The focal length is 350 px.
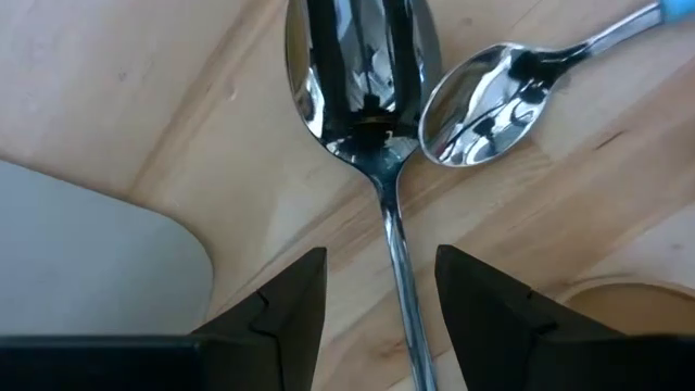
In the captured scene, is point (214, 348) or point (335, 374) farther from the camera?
point (335, 374)

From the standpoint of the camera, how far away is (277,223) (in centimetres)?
12.7

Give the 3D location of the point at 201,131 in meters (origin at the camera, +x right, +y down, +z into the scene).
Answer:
(-0.048, -0.021, 0.113)

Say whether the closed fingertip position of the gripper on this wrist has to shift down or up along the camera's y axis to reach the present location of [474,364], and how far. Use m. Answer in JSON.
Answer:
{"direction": "down", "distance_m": 0.019}

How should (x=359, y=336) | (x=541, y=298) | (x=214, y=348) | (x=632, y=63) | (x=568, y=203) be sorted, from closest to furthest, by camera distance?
1. (x=214, y=348)
2. (x=541, y=298)
3. (x=632, y=63)
4. (x=568, y=203)
5. (x=359, y=336)

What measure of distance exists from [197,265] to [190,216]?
1.9cm

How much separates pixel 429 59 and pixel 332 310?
10.2 centimetres

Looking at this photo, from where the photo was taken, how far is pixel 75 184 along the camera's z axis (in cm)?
12.4

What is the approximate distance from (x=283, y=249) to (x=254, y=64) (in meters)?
0.065

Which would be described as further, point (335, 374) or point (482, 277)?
point (335, 374)

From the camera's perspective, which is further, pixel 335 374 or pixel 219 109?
pixel 335 374

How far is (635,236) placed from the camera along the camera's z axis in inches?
4.75

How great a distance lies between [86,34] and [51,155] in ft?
0.151

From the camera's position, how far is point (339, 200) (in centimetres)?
12.1

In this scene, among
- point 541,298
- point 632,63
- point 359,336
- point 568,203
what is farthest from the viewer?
point 359,336

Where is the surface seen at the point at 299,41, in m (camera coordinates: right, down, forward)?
(-0.013, -0.041, 0.091)

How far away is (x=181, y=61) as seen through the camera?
0.338 feet

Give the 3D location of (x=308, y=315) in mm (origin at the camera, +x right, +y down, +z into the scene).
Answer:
(-9, 26, 78)

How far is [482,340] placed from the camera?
0.076 metres

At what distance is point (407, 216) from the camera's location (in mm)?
122

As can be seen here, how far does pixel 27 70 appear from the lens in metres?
0.107

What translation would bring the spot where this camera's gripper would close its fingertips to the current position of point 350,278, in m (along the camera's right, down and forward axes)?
(-0.010, 0.012, 0.027)

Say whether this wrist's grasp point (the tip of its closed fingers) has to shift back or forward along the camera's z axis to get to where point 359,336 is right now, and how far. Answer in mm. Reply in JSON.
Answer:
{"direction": "forward", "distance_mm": 41}

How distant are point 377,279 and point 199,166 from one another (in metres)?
0.076

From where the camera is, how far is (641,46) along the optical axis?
0.094 metres

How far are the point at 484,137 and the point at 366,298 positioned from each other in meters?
0.077

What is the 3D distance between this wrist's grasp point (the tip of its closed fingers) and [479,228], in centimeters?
3.8
